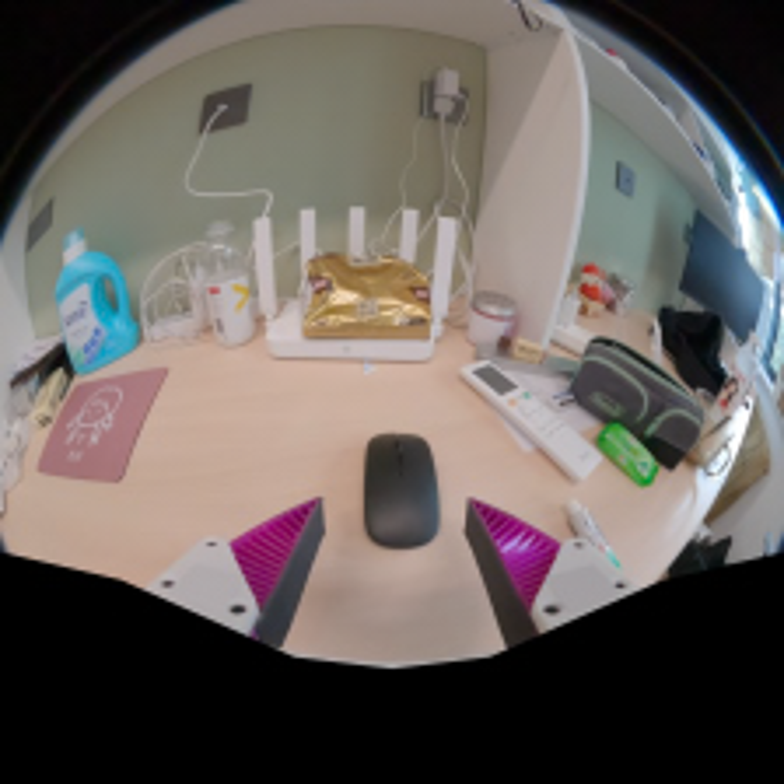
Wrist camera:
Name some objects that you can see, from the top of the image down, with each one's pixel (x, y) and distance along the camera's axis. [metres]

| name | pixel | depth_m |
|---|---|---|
| clear plastic bottle | [225, 271] | 0.342 |
| gold snack bag | [383, 299] | 0.352 |
| glass jar | [491, 316] | 0.397 |
| white remote control | [537, 421] | 0.296 |
| green plastic case | [617, 442] | 0.274 |
| black computer mouse | [400, 491] | 0.221 |
| white marker pen | [582, 523] | 0.204 |

